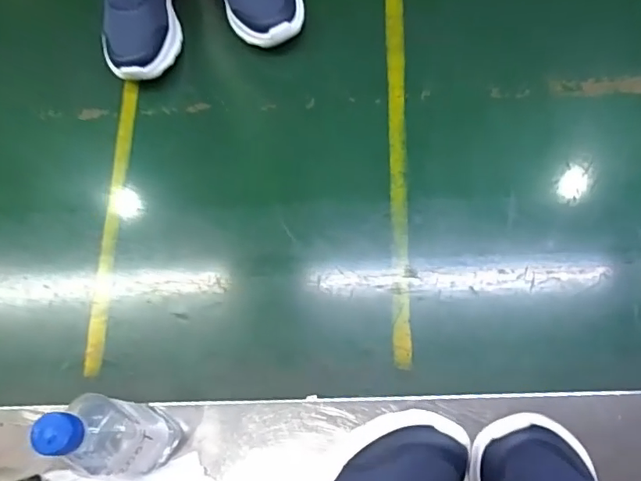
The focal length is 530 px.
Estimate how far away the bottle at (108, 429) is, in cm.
47.6
